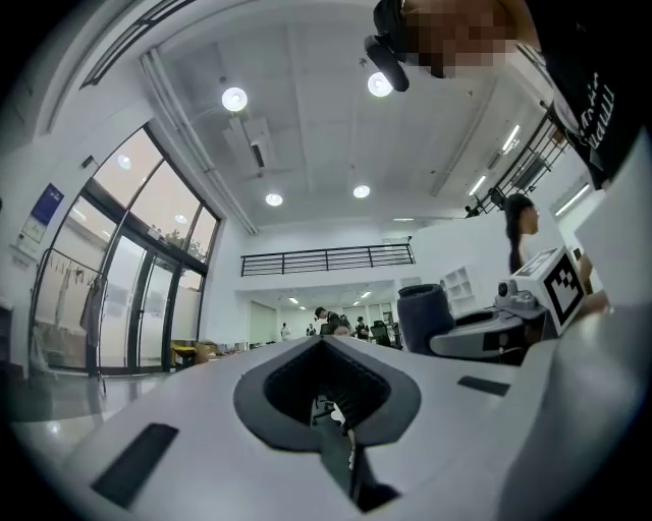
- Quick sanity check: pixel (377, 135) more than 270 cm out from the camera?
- yes
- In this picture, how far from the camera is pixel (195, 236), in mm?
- about 3282 mm
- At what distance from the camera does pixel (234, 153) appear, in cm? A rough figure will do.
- about 310 cm
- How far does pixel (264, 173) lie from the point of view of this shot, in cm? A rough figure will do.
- about 445 cm
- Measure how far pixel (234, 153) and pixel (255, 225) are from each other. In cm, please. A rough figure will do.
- about 277 cm
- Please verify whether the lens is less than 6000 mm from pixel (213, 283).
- yes
